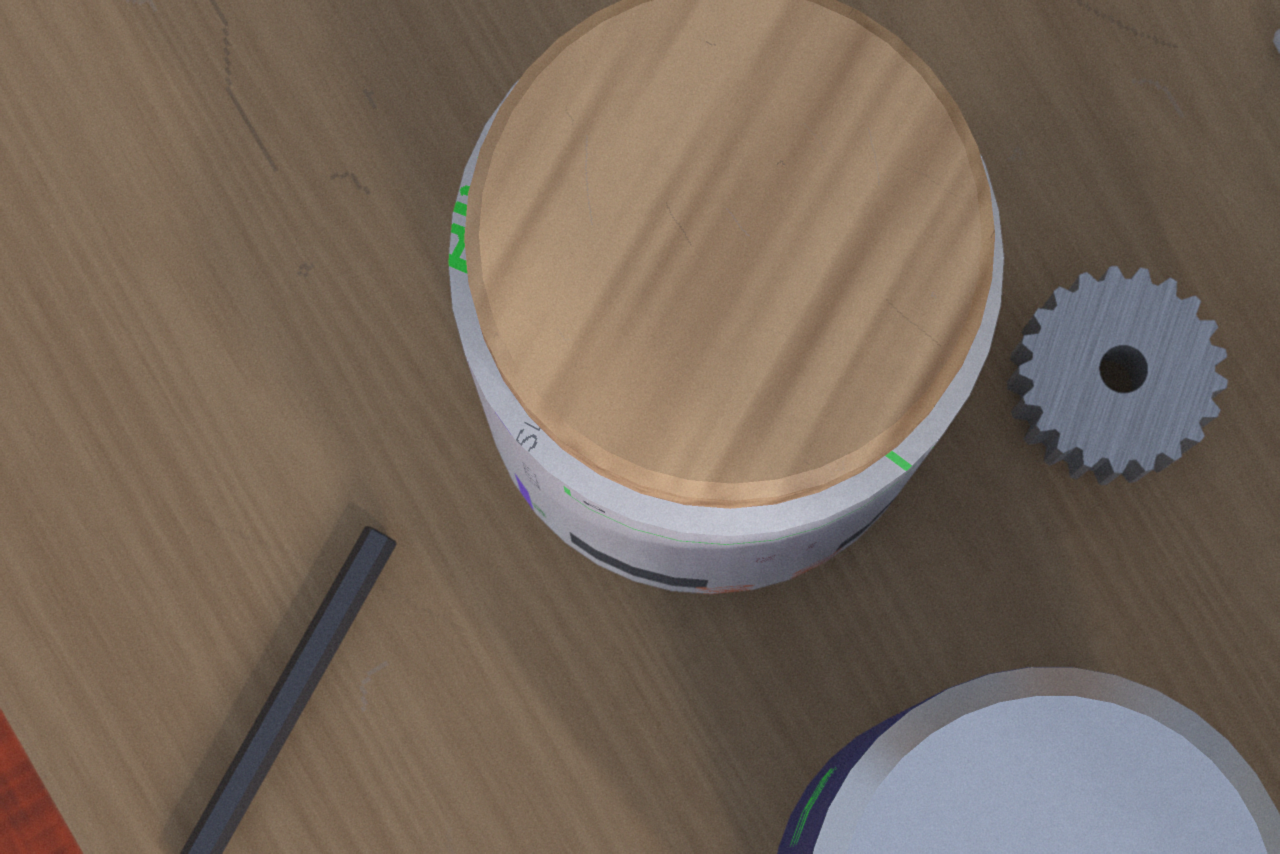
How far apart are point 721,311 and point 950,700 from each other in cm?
6.1

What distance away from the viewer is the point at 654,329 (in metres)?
0.45

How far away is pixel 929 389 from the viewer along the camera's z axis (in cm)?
45.1

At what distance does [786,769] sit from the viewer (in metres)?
0.58

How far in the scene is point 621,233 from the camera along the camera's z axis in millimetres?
453

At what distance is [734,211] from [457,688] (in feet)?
0.50

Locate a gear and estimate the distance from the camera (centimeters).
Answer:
(1150, 358), 56.7 centimeters

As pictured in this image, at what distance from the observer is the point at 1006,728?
45.7cm

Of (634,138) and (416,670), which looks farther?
(416,670)

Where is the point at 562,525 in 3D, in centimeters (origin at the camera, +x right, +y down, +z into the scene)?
(-1.2, 1.6, 54.4)

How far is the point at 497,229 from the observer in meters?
0.45

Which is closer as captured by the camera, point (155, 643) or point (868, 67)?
point (868, 67)

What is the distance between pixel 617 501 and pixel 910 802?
57 millimetres

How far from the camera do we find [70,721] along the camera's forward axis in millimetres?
578

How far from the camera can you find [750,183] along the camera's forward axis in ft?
1.49

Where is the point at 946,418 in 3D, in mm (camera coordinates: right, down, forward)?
(42, -1, 469)

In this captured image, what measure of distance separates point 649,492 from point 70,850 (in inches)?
39.83

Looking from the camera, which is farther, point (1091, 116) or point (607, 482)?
point (1091, 116)
